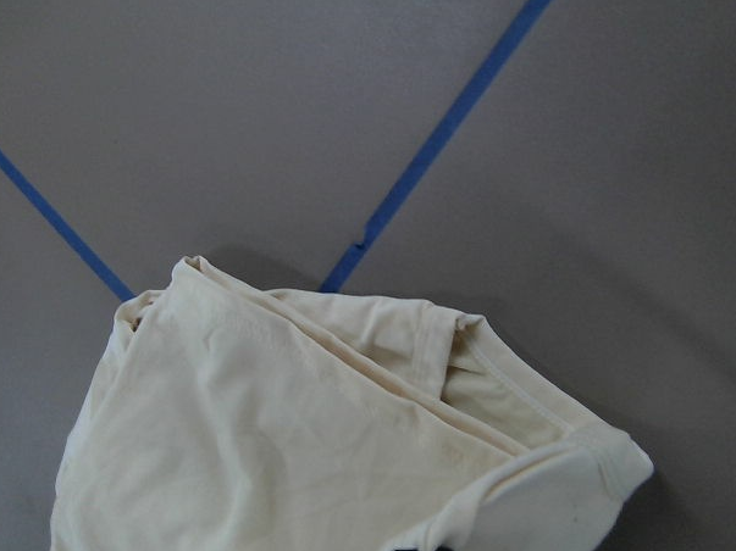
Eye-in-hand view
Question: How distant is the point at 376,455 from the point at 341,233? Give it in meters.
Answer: Approximately 0.117 m.

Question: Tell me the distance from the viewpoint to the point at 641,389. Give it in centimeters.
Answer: Close to 25.0 cm.

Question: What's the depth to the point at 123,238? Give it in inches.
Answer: Approximately 14.1 in.

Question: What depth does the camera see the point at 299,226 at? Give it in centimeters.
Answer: Somewhere near 31.4 cm.

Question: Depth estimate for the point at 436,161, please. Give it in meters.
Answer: Approximately 0.288 m.

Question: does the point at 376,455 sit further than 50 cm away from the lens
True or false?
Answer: False.

